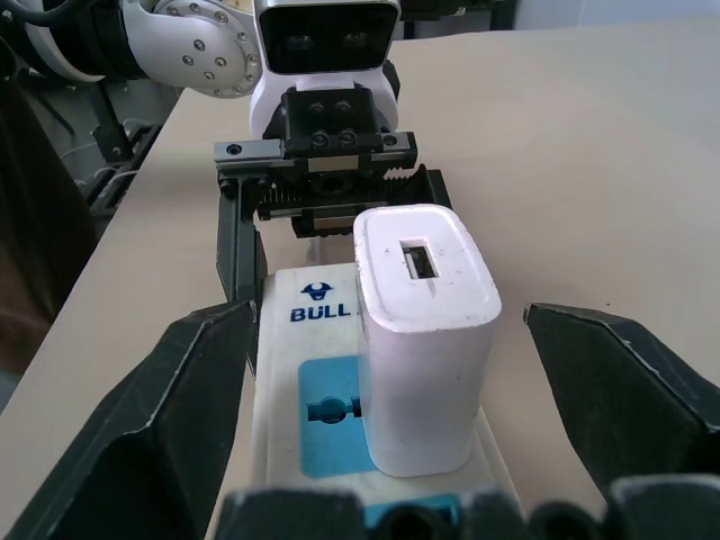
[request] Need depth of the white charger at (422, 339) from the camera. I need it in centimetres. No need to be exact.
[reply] 8 cm
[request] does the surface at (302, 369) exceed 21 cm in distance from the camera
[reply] No
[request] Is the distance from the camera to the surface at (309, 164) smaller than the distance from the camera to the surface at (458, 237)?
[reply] No
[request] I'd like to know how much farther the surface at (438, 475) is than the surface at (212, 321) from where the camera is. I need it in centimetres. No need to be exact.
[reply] 2 cm
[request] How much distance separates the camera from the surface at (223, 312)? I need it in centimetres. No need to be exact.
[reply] 9 cm
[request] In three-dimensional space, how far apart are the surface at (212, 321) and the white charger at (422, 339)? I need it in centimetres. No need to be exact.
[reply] 4 cm
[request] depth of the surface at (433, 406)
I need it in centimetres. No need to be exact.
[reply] 9 cm
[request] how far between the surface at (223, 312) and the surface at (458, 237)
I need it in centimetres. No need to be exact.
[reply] 5 cm
